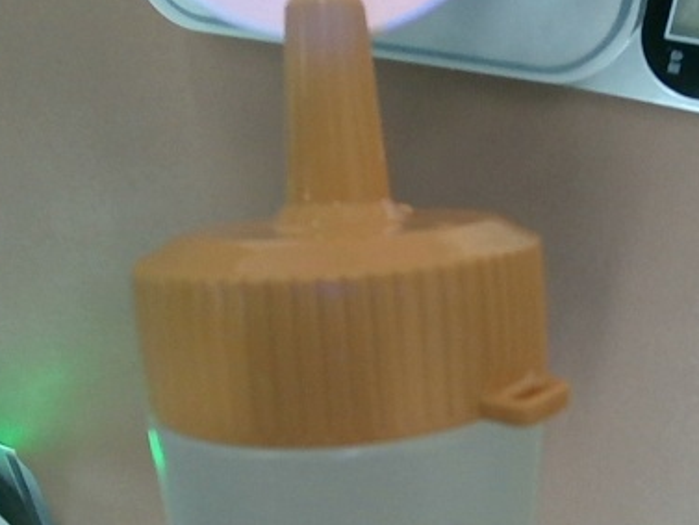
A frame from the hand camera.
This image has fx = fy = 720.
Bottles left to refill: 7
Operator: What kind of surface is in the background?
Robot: A plain brownish-beige surface
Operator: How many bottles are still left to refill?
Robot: There are 7 bottles left to refill.
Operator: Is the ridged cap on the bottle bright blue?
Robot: No, it's orange.
Operator: The orange nozzle @ [327, 64] is how far from the camera?
Robot: 17.6 cm
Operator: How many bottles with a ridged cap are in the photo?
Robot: Just one
